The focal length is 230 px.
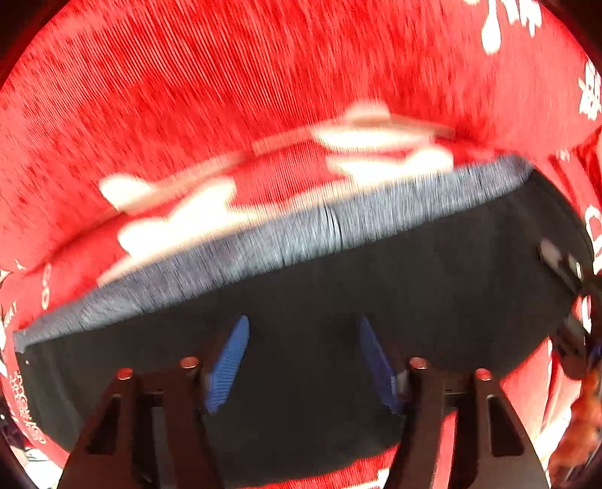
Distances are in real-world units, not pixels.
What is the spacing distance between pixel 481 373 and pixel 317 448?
13.6 centimetres

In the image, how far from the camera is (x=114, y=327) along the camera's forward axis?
181 mm

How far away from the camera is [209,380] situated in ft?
0.230

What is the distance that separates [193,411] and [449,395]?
0.086 meters

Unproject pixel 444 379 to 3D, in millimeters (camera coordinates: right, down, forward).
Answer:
(53, 47, 62)

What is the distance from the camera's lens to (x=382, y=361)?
82 millimetres

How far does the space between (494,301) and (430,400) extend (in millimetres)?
155

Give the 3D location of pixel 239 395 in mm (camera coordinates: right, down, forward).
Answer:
(-47, 113, 152)

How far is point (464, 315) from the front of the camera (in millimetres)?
146

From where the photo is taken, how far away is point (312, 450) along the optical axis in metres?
0.128

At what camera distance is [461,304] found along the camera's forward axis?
0.150m

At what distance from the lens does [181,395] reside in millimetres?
59

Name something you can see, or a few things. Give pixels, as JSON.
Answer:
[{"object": "red plush cover", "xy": [188, 94]}, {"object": "grey patterned waistband", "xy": [301, 233]}]

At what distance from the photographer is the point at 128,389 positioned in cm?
5.3
